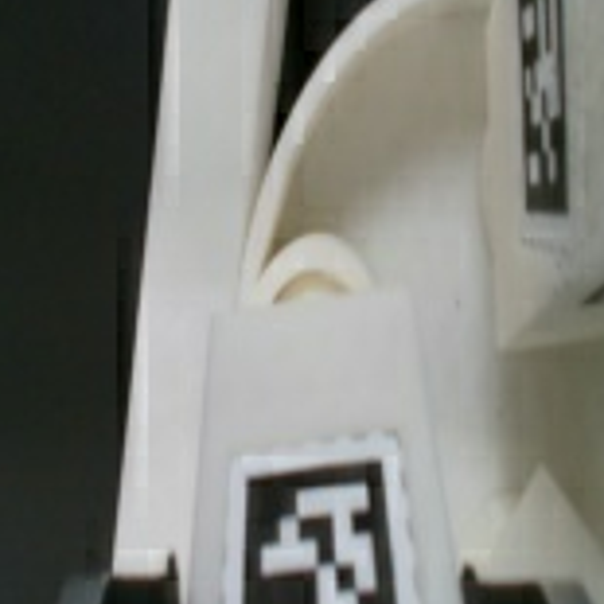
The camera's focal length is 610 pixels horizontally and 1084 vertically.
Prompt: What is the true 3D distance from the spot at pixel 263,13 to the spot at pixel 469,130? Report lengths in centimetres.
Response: 5.0 centimetres

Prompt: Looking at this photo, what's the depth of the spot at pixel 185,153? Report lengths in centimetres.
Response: 12.6 centimetres

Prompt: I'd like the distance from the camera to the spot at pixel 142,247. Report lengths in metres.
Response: 0.160 metres

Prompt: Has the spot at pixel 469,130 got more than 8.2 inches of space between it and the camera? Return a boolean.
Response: False

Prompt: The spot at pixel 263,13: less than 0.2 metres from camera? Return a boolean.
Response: True

